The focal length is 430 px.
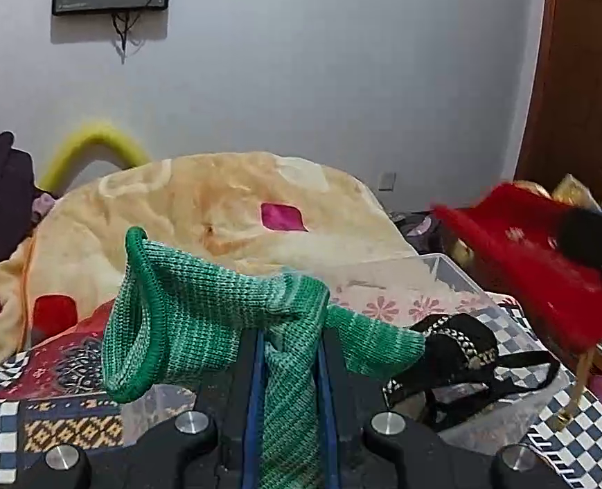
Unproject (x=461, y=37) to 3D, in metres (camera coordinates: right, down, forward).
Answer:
(0.766, -0.979, 1.751)

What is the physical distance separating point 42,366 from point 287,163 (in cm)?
66.5

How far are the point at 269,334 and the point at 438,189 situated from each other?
2172 mm

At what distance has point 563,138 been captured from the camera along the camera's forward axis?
185.6 cm

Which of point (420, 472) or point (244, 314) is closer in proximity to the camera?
point (420, 472)

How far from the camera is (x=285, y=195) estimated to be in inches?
33.15

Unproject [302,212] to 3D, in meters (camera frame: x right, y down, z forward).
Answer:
(0.003, -0.062, 0.831)

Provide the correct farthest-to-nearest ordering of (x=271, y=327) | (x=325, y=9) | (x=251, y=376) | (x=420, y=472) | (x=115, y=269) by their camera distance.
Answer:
1. (x=325, y=9)
2. (x=115, y=269)
3. (x=271, y=327)
4. (x=251, y=376)
5. (x=420, y=472)

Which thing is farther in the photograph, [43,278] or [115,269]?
[115,269]

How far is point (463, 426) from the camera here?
0.19 m

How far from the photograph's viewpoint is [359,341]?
0.423ft

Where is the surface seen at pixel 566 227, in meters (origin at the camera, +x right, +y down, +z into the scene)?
(0.093, -0.005, 0.129)

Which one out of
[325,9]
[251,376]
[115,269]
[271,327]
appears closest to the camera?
[251,376]

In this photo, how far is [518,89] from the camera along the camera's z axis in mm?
2053

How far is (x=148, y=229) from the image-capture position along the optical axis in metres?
0.72

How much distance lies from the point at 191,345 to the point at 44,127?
1.49 meters

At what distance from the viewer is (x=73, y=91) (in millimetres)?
1246

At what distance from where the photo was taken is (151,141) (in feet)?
4.76

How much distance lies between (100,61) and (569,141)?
214.4cm

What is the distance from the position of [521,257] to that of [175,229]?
0.68 metres

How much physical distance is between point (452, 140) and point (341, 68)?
2.496ft

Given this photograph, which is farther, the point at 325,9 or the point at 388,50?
the point at 388,50

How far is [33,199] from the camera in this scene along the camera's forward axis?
770 mm
